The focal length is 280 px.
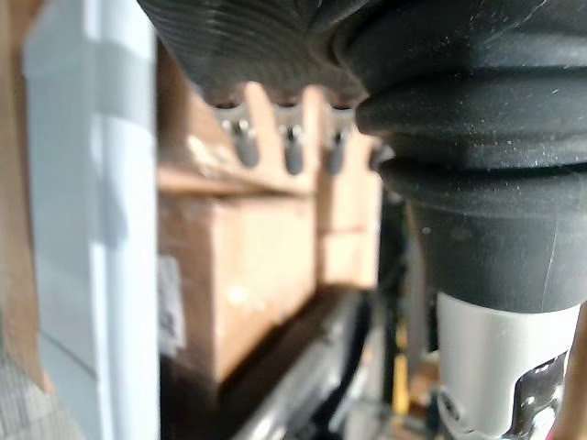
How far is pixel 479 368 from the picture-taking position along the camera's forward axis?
0.06m

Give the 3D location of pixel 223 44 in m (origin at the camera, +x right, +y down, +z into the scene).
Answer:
(-0.023, -0.054, 0.082)

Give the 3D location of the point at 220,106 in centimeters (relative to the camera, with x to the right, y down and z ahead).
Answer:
(-3.6, -5.5, 12.5)

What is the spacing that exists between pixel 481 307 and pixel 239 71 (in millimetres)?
98

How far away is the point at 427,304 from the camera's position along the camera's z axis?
0.07m

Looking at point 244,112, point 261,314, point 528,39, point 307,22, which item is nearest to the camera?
point 528,39

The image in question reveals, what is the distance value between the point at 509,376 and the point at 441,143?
0.05 metres

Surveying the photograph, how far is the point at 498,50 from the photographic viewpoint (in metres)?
0.04

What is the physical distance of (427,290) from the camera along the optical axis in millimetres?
71

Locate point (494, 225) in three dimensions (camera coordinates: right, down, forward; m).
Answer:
(0.037, -0.001, 0.054)

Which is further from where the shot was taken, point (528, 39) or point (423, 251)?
point (423, 251)

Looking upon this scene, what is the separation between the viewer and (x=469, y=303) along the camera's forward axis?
61 mm

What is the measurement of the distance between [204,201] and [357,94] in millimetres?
132

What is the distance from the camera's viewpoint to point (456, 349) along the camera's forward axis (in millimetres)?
68

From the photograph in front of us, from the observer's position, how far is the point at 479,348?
0.06m

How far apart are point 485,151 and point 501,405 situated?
5.7cm

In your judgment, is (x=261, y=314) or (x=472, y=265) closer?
(x=472, y=265)

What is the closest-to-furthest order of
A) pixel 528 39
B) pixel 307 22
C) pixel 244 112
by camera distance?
pixel 528 39 → pixel 307 22 → pixel 244 112

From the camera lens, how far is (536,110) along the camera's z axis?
0.150ft

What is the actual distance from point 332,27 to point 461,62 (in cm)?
3.0

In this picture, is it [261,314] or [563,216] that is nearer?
[563,216]

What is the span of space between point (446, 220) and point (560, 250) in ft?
0.07

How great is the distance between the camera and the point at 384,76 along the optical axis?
0.198 ft
